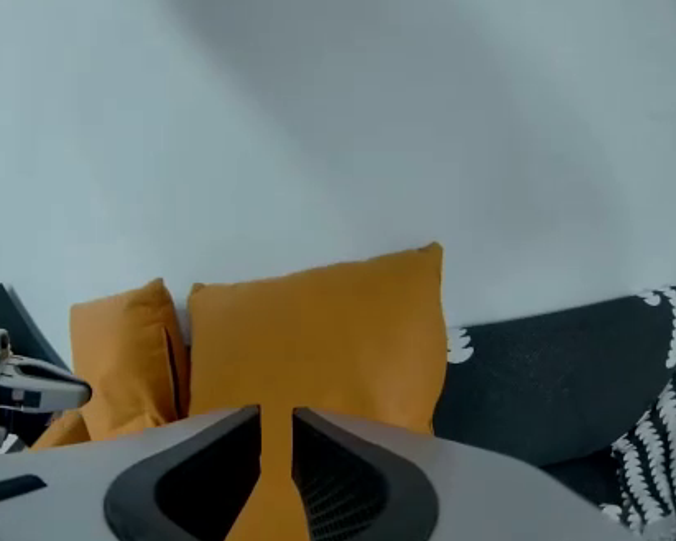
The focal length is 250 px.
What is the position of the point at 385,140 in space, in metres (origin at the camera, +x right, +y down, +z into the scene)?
(0.052, -0.131, 0.242)

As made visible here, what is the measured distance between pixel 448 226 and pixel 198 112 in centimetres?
31.6

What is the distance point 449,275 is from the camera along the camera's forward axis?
0.297 m

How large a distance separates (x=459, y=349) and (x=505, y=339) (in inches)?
2.38

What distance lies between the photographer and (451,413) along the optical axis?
0.923ft

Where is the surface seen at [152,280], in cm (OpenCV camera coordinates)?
(-32.3, 1.4, 35.8)

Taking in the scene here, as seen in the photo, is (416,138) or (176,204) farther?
(176,204)

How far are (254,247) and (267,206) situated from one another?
0.195 ft

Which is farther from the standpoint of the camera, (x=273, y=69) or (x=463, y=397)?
(x=463, y=397)

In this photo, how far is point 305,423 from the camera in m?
0.085

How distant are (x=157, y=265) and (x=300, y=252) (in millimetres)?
254

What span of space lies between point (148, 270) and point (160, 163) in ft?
0.629

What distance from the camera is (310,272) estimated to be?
30.9 centimetres

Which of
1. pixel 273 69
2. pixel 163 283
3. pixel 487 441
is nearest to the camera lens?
pixel 273 69

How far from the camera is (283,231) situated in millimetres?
297

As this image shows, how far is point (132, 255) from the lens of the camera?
0.340 metres

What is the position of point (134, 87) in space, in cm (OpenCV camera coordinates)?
(-25.6, -25.6, 22.0)

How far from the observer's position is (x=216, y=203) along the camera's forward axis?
288 mm

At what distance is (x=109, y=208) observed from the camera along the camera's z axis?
0.304m

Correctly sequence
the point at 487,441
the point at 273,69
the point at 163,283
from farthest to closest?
1. the point at 163,283
2. the point at 487,441
3. the point at 273,69

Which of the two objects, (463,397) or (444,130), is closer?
(444,130)

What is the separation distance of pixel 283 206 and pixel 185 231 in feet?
0.518

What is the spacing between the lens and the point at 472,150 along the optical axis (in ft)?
0.774
